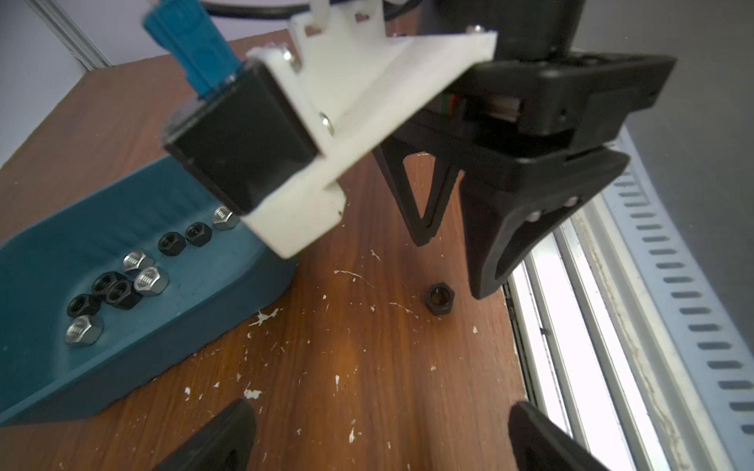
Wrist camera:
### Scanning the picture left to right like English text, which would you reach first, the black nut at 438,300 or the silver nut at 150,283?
The silver nut.

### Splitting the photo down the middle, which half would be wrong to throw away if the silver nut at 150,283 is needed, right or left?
Left.

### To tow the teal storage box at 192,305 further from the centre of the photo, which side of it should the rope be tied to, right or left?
Left.

